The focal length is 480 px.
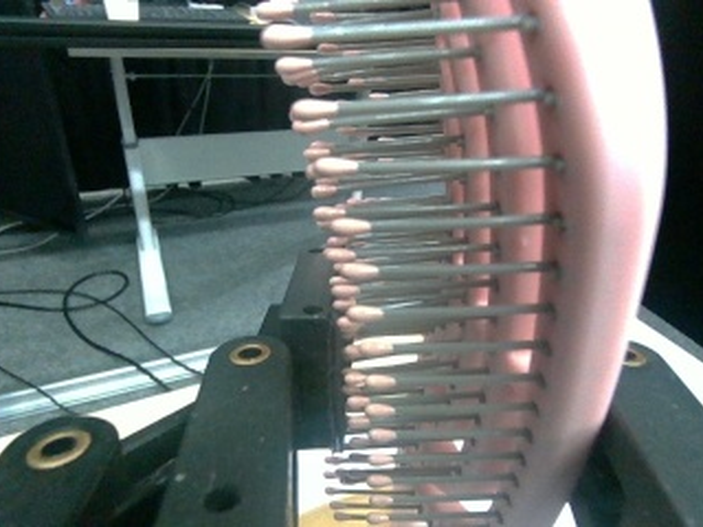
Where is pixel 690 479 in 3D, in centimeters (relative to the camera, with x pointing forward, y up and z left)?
(5.0, -2.3, -3.7)

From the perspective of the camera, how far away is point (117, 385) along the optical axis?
1171 millimetres

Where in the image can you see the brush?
(515, 264)

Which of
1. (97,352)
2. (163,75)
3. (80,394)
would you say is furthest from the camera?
(163,75)

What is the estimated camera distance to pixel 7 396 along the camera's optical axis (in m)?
1.11

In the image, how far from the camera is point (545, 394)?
62 mm

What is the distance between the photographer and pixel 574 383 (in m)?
0.06

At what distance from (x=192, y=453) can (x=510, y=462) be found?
0.04 meters

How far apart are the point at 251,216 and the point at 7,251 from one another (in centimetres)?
80.6

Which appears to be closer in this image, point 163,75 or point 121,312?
point 121,312

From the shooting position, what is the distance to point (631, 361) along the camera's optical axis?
7.2cm

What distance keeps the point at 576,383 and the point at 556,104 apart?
0.03 meters

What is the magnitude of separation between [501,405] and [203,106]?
5.726 ft

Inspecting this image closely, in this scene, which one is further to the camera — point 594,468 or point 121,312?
point 121,312

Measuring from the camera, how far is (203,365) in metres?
1.25

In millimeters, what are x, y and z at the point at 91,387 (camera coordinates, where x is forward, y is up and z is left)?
(1156, -298, 624)

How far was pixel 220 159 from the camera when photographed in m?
1.57

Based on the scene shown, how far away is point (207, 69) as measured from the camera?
1.58 metres
